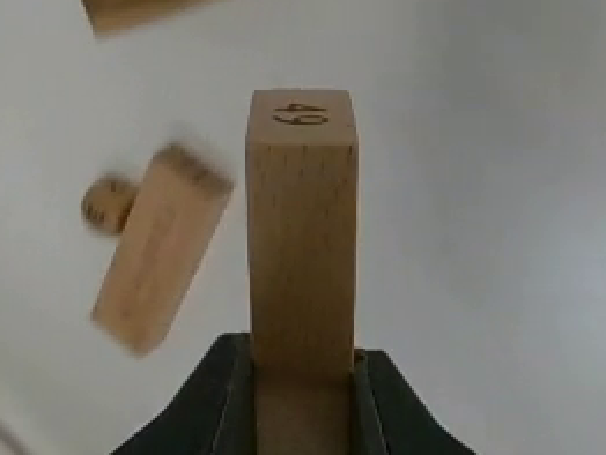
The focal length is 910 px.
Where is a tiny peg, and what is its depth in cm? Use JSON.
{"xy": [107, 202], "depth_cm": 30.3}
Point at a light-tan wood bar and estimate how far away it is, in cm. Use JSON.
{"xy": [301, 222], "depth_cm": 11.6}
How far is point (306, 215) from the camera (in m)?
0.115
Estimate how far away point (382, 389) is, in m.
0.116
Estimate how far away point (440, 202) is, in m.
0.258
